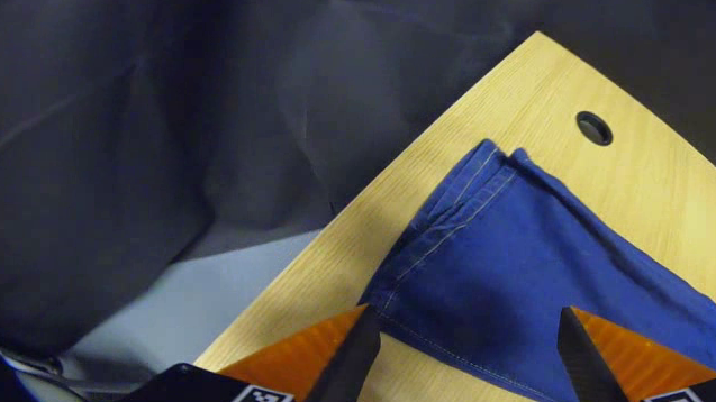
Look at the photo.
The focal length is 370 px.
Along the camera's viewing axis, the point at column 587, row 390 is 3in out.
The point at column 306, row 358 sits 4in from the camera.
The z-distance from the camera to the point at column 681, row 7 is 9in.
The range from the camera to the point at column 591, row 51 is 13in.
The estimated depth of the point at column 241, row 363 from the camera is 4in.
In camera coordinates, the point at column 345, row 9 has a depth of 18in.
